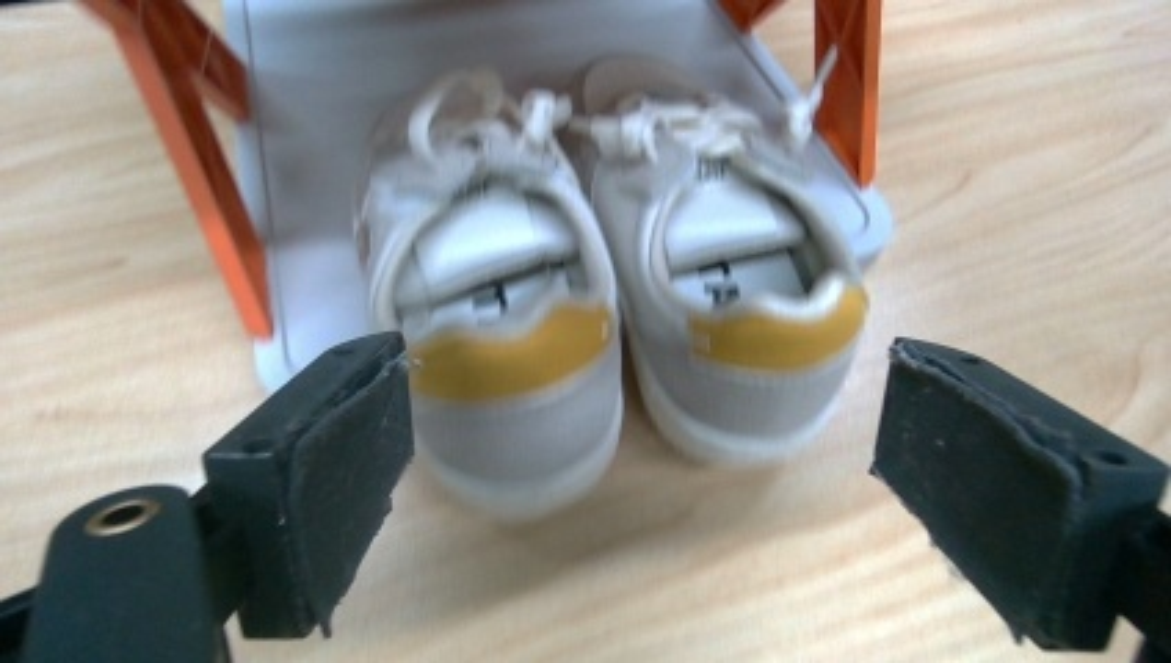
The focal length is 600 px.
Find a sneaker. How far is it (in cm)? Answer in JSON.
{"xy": [481, 244], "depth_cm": 15.0}
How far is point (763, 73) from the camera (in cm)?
28.0
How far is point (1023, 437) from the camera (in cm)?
6.7
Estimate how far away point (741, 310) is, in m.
0.142
